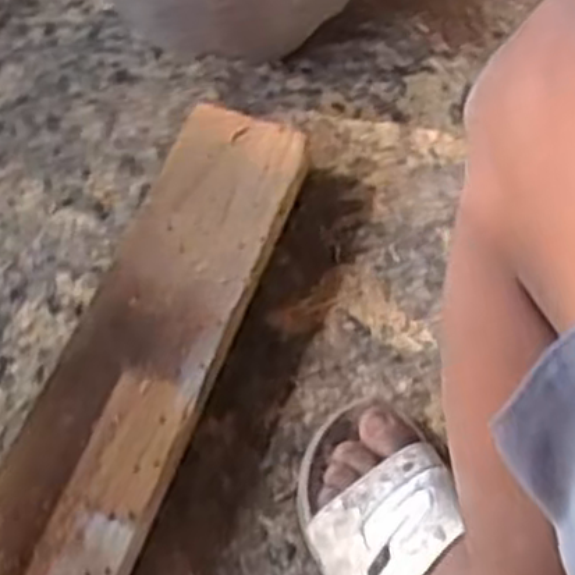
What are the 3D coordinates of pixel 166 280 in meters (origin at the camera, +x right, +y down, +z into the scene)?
(-0.085, -0.007, 0.737)

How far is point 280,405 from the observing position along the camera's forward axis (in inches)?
29.54

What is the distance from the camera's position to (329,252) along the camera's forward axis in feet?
2.653

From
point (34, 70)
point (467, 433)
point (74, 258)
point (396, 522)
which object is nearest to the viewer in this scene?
point (467, 433)

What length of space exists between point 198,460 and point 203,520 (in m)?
0.042

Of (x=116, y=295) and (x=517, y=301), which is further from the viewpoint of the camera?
(x=116, y=295)

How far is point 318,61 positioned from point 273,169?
160 millimetres

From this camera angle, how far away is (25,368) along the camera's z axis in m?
0.765

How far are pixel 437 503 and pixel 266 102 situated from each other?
39.9 cm

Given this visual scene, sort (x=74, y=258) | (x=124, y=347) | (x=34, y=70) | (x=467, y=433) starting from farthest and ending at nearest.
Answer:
(x=34, y=70)
(x=74, y=258)
(x=124, y=347)
(x=467, y=433)

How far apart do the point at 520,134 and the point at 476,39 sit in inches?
25.76

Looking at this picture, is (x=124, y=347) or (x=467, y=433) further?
(x=124, y=347)

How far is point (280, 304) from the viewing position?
0.783 meters

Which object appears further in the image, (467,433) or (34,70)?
(34,70)

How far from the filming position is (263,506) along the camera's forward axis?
718 mm

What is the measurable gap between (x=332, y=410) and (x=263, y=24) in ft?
1.112

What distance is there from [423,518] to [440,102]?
1.279 ft

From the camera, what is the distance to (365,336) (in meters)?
0.770

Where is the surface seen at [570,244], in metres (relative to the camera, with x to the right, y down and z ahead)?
(0.086, -0.013, 0.302)

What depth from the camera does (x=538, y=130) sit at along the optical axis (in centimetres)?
29.4

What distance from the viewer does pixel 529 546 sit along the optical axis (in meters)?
0.412

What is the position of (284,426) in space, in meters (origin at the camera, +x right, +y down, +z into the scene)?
(-0.001, 0.097, 0.741)

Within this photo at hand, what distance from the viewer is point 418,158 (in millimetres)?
854
